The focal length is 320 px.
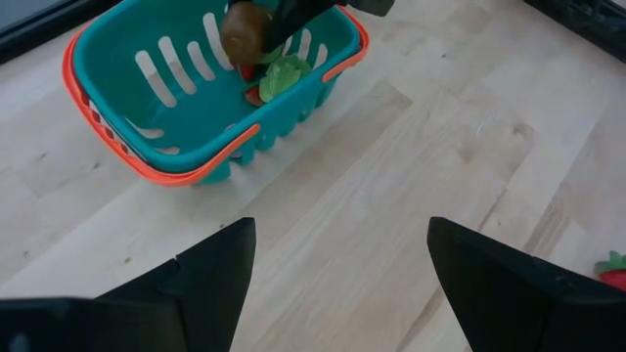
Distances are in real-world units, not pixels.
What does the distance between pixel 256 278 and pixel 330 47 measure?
0.767 feet

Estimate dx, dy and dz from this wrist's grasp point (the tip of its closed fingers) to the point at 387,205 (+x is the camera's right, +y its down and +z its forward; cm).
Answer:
(6.4, 0.8, 21.5)

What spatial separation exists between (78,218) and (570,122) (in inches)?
22.07

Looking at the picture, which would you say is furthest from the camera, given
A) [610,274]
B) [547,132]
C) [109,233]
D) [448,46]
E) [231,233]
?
[448,46]

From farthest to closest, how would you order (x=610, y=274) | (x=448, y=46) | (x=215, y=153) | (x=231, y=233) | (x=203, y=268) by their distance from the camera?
(x=448, y=46) > (x=610, y=274) > (x=215, y=153) > (x=231, y=233) > (x=203, y=268)

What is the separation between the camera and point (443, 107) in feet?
1.258

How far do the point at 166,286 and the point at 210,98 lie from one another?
0.318 meters

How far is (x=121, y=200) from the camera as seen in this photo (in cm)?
29.7

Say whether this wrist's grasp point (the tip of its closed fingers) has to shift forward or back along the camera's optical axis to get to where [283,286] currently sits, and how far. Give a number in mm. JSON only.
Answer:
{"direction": "forward", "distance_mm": 173}

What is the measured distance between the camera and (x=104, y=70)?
0.267 meters

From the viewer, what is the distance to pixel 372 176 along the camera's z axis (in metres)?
0.336

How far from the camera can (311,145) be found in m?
0.342

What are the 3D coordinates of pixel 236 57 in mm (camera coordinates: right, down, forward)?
(-72, -111, 286)

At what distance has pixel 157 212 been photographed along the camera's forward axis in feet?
0.972

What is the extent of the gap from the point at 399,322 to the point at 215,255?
25.3 cm

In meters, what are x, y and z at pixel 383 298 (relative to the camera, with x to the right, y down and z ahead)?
(0.062, 0.109, 0.288)

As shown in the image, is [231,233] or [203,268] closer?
[203,268]

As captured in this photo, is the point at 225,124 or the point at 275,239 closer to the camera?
the point at 275,239

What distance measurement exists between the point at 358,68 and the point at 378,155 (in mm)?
121

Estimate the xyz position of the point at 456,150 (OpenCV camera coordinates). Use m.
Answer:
(0.161, -0.033, 0.361)

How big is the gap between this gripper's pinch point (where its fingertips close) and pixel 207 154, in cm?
14.4

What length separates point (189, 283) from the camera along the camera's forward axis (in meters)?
0.063

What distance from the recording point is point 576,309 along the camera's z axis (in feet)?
0.173

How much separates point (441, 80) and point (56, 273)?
1.484 ft

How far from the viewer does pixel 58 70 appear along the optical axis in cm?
34.4

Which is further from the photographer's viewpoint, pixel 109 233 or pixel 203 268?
pixel 109 233

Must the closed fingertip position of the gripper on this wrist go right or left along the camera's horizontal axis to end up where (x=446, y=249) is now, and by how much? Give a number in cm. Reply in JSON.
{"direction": "right", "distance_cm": 2.9}
